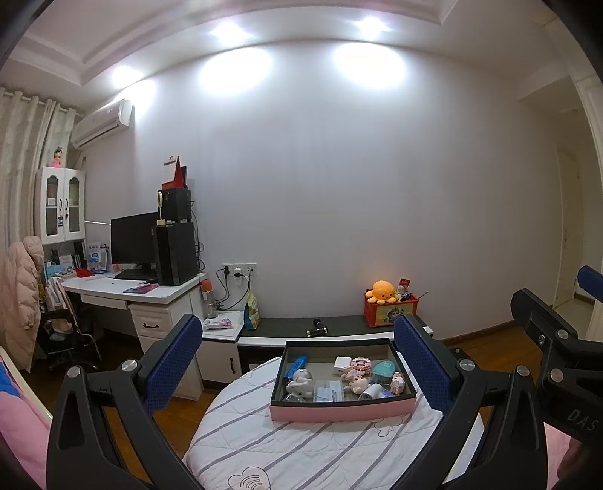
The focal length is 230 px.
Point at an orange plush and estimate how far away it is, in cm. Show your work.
Pixel: (381, 291)
Endpoints: (378, 280), (382, 304)
Size in the image = √((382 - 378)² + (304 - 280)²) = 24 px
Actual size ≈ 14.8 cm
Distance = focal length · actual size / size in the image = 230 · 14.8 / 24 = 141.8 cm
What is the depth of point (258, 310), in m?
1.579
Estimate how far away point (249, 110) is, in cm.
142.0
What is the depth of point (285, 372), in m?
0.515
